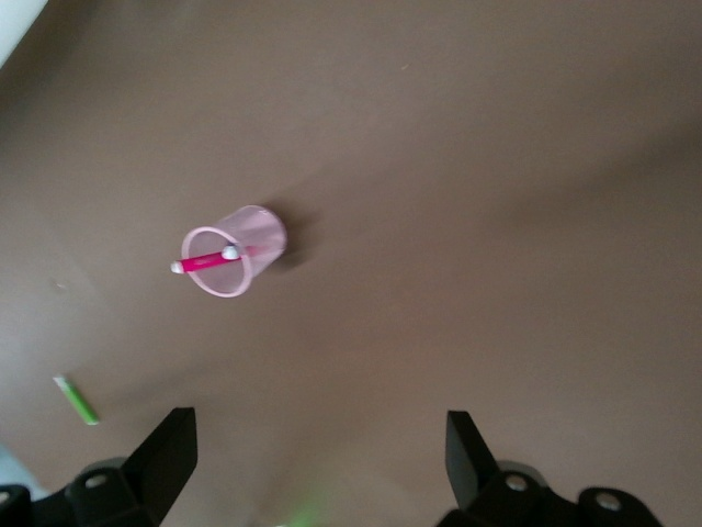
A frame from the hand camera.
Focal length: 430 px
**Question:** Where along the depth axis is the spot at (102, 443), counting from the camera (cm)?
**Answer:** 99.3

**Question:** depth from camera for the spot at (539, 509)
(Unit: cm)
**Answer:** 9.7

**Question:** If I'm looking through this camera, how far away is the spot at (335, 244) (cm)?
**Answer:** 55.5

